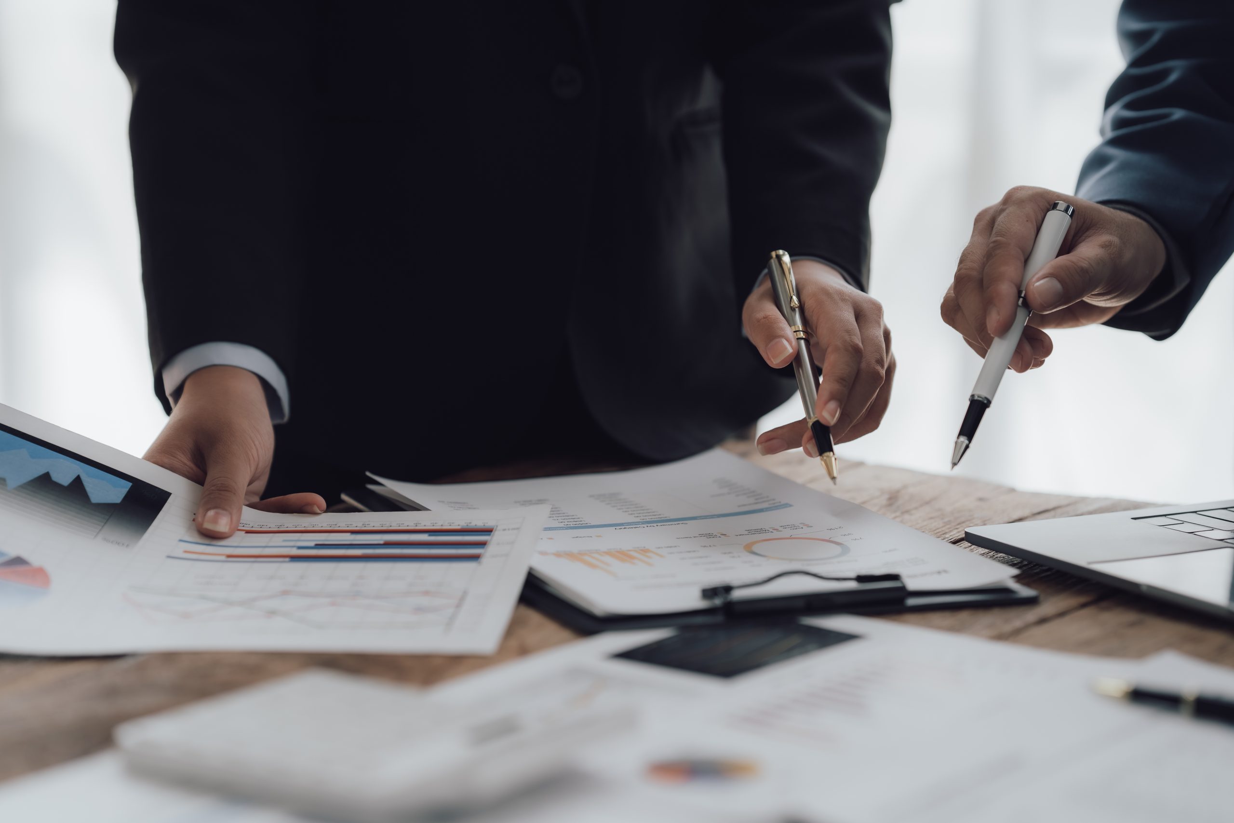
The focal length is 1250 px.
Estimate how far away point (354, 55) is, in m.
0.83
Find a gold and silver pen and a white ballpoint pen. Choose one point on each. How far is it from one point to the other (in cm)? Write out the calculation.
Gold and silver pen: pixel (802, 354), depth: about 71.1 cm
White ballpoint pen: pixel (1016, 331), depth: about 67.4 cm
Difference in the image plane: about 11.0 cm
Depth difference = 71.1 - 67.4 = 3.7 cm
Distance = sqrt(difference in the image plane^2 + depth difference^2) = sqrt(11.0^2 + 3.7^2) = 11.6 cm
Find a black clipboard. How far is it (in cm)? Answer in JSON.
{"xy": [725, 618], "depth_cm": 51.1}
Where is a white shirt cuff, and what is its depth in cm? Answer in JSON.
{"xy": [234, 359], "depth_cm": 73.1}
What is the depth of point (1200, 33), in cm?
78.5
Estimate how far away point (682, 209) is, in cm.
94.2
